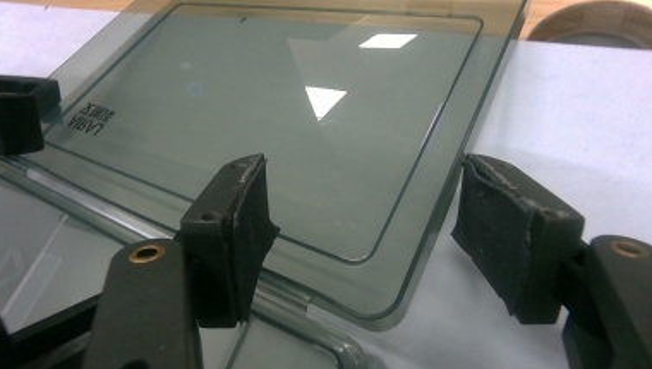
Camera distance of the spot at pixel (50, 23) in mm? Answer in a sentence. The spot at pixel (50, 23) lies at roughly 277 mm from the camera.
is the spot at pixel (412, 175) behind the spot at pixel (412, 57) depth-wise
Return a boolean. False
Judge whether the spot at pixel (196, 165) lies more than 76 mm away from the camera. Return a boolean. True
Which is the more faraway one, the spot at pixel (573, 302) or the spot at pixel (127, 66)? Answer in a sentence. From the camera's viewpoint, the farther of the spot at pixel (573, 302) and the spot at pixel (127, 66) is the spot at pixel (127, 66).
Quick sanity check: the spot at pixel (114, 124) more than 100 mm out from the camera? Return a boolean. True
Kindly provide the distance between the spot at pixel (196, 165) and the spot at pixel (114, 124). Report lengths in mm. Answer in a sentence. The distance from the spot at pixel (196, 165) to the spot at pixel (114, 124) is 64 mm.
